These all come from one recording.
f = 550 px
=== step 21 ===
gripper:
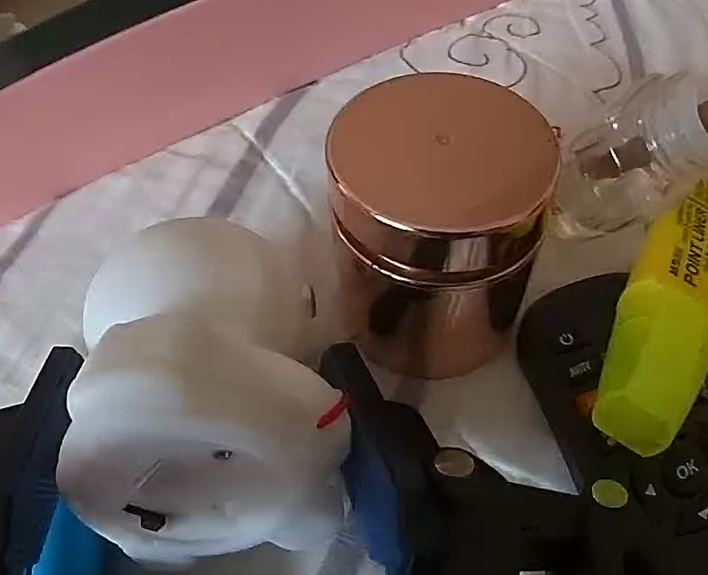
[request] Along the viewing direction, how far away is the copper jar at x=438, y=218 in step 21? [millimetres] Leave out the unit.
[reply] 90
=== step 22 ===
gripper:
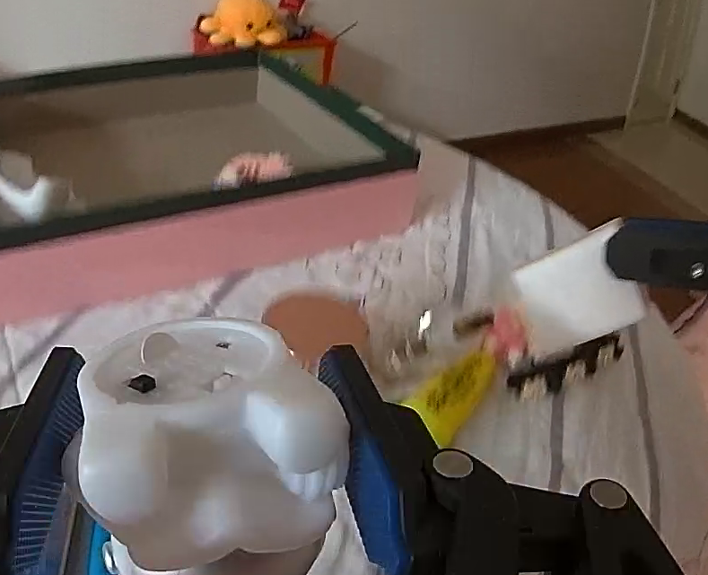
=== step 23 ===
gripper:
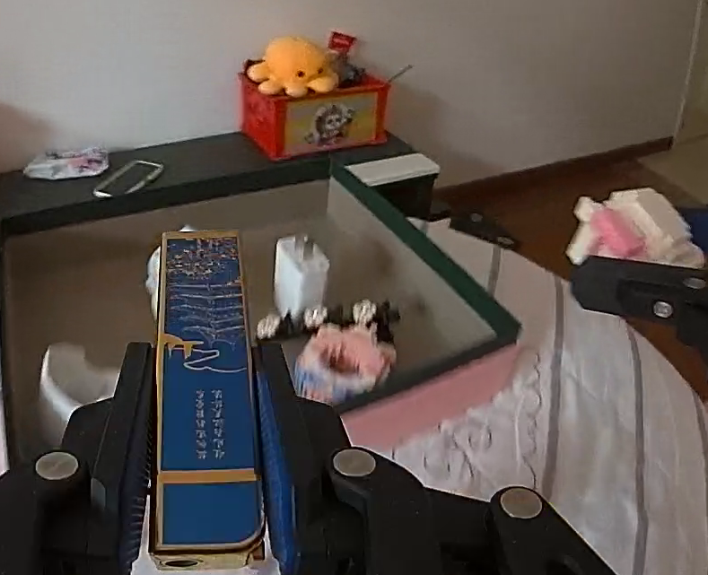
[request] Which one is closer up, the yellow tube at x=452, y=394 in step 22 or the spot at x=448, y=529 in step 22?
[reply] spot at x=448, y=529 in step 22
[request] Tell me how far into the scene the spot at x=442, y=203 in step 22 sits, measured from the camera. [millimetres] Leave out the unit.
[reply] 415
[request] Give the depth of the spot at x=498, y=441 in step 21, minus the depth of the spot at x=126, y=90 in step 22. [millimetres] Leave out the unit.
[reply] -311
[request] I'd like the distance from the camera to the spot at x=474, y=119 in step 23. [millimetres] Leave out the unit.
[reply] 1857
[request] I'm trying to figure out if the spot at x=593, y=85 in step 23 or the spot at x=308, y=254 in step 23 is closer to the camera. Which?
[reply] spot at x=308, y=254 in step 23
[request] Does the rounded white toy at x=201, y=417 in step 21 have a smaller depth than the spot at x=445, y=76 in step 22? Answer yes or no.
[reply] yes
